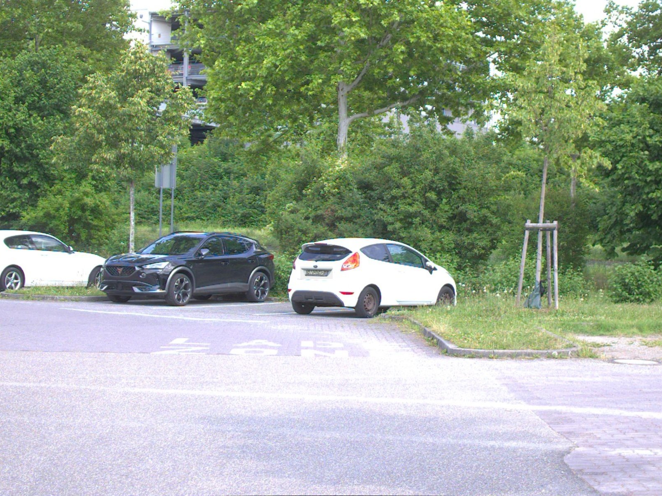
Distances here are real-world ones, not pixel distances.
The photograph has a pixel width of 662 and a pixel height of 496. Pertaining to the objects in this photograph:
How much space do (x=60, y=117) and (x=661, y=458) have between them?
1469 inches

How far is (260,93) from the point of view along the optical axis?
4380cm

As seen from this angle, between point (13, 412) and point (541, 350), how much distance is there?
768cm

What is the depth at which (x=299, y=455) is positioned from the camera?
918 centimetres

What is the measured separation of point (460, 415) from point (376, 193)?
84.9 feet

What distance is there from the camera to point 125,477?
27.5 ft

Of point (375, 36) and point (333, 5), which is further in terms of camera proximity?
point (333, 5)

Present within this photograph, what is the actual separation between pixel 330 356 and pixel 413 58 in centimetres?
2681

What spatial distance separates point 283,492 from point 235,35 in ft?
130

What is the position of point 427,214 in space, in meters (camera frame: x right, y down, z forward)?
(2.41, -0.83, 35.53)

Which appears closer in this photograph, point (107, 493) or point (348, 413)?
point (107, 493)

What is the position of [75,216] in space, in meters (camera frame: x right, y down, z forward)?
(-7.62, -0.92, 42.33)

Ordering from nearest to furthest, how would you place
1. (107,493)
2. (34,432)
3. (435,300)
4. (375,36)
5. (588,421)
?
(107,493), (34,432), (588,421), (435,300), (375,36)

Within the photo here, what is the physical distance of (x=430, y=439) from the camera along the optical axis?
9.84 metres

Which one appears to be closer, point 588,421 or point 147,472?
point 147,472

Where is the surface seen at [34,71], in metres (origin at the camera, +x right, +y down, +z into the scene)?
(-9.47, -5.61, 45.21)

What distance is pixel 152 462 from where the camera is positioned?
8.82m

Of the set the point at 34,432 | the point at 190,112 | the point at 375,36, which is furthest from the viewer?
the point at 375,36

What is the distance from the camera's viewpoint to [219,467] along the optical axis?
28.7 ft

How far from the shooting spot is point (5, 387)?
1263 centimetres

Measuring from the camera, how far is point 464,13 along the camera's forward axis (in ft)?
142

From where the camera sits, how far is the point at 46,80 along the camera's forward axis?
145 feet

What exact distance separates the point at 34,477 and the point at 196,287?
2051 centimetres
